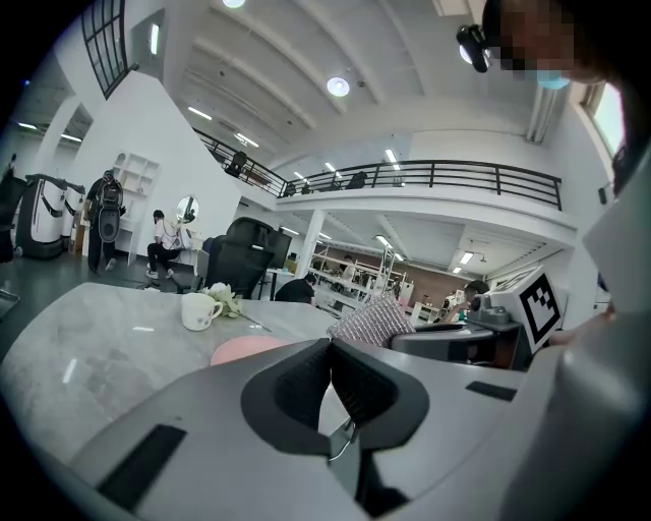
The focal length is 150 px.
[request] Which of these two is further from the camera: the surface at [275, 240], the surface at [401, 153]?
[reply] The surface at [401, 153].
[request] How far back from the lens is the surface at [400, 216]? Round it.
[reply] 2.9 m.
[request] Verify: the surface at [322, 206] has smaller depth from the camera than the surface at [260, 168]. (yes/no)
[reply] Yes.
[request] Camera distance of the surface at [218, 214]? Round it.
[reply] 3.0 m.
[request] Determine whether the surface at [268, 355] is located at a distance greater than 0.06 m from the camera. (yes/no)
[reply] Yes.
